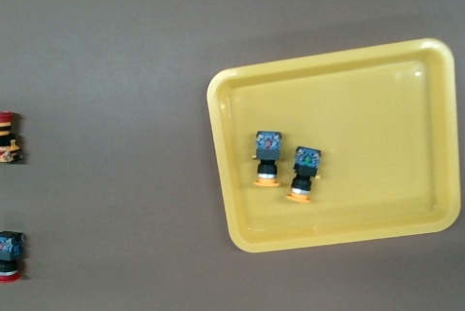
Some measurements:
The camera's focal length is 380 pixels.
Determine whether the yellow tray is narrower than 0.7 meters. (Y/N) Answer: Y
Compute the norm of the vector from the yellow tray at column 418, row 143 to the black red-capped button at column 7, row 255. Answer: Roughly 0.654 meters in a straight line.
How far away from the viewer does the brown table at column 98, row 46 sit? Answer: Somewhere near 0.546 meters.
